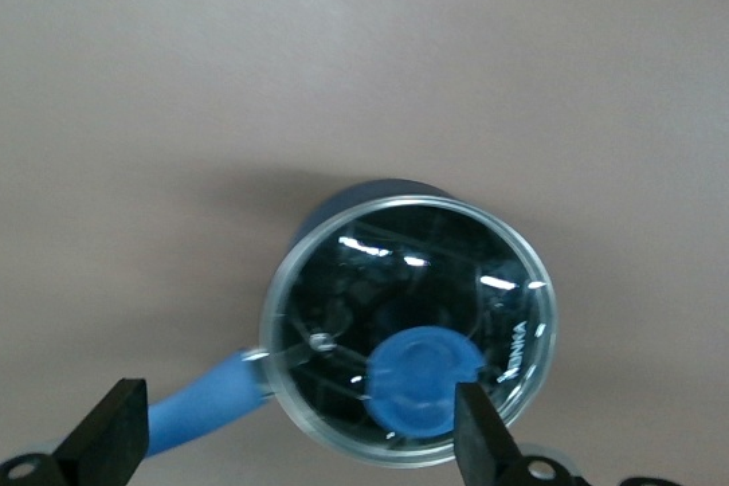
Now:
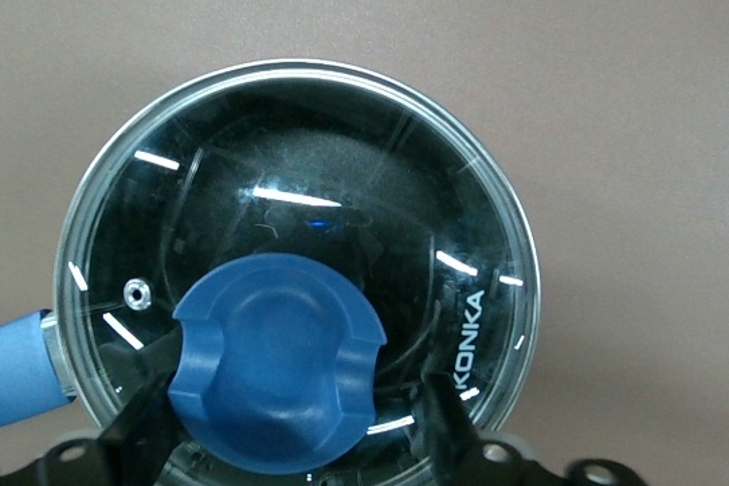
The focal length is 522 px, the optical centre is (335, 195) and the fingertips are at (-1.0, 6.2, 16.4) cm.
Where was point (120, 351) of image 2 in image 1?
[305, 373]
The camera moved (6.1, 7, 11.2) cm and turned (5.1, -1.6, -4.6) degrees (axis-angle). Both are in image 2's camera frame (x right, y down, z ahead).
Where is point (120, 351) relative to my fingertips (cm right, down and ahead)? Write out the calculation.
Match in image 1: (305, 373)
Lens distortion: small
With the camera's turn undone = (305, 373) rotated by (-5.1, 1.6, 4.6) degrees = (302, 424)
Disparity in x = 302 - 120 = 182 px
Pixels from centre = 302 - 335 = -33 px
Depth = (focal length × move right - pixels from centre × move ahead) / disparity = (522 × 6.1 - (-33) × 11.2) / 182 = (3184.2 - (-369.6)) / 182 = 3553.8 / 182 = 19.5 cm
Right of the camera = (x - centre x) × depth / focal length = (120 - 335) × 19.5 / 522 = -8.0 cm
Down from the camera = (y - centre y) × depth / focal length = (351 - 195) × 19.5 / 522 = 5.8 cm
From the fingertips = (right, down, depth) - fingertips = (-8.0, 5.8, 19.5) - (-1.0, 6.2, 16.4) = (-7.0, -0.4, 3.1) cm
Is that point where the fingertips would close? no
